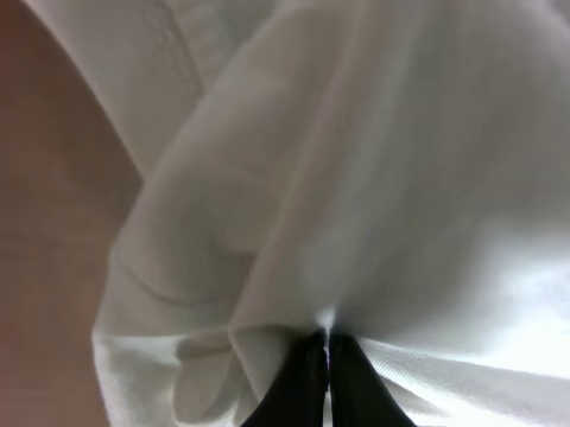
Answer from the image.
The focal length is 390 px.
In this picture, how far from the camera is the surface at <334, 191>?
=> 7.7 cm
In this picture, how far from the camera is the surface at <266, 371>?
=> 9.9 cm
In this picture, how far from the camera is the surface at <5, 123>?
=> 7.5 cm
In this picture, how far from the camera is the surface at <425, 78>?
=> 6.7 cm
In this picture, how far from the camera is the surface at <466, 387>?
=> 10.4 cm
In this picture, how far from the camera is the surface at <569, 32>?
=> 6.2 cm
